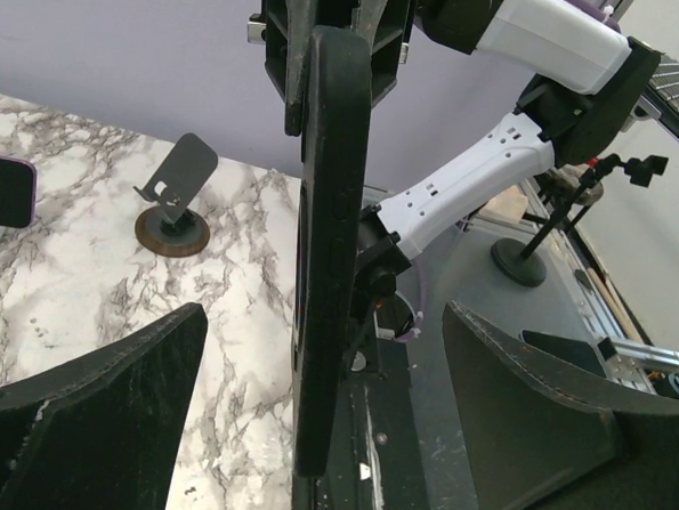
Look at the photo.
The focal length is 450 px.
Operator: How far away does pixel (661, 228) sit from the point where this was shot?
Robot: 204.9 centimetres
Operator: Give the 3D distance separating pixel (158, 506) and pixel (78, 494).
Robot: 3.9 centimetres
Operator: Where along the depth axis is pixel (588, 244), counting from the camera?
Robot: 241.4 centimetres
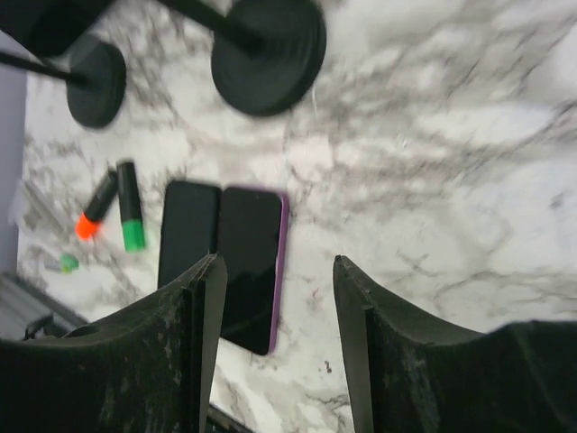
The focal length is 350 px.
Operator: How far away does pixel (399, 212) sit from the point where this was shot?
Robot: 24.9 centimetres
Operator: Give the 3D distance separating pixel (238, 229) and pixel (325, 391).
Robot: 15.4 centimetres
Operator: Where along the depth axis is pixel (17, 99), counting from the camera?
Robot: 59.5 centimetres
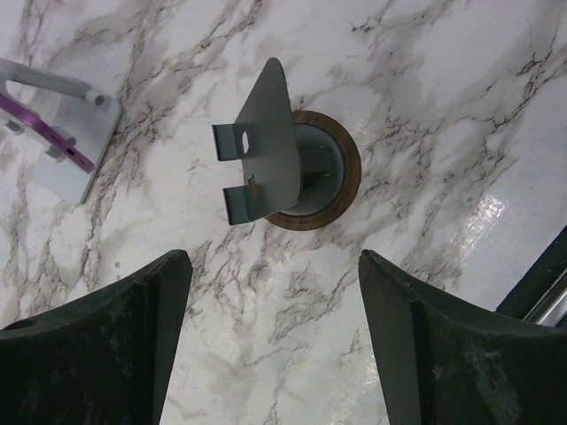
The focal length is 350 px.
Operator: How far away does pixel (473, 114) sit from the point where this was shot?
Robot: 24.3 centimetres
Operator: Give the 3D distance separating pixel (483, 102) and pixel (202, 164).
Robot: 22.2 centimetres
Operator: Where along the depth axis is pixel (360, 333), counting from the camera?
Robot: 27.0 centimetres
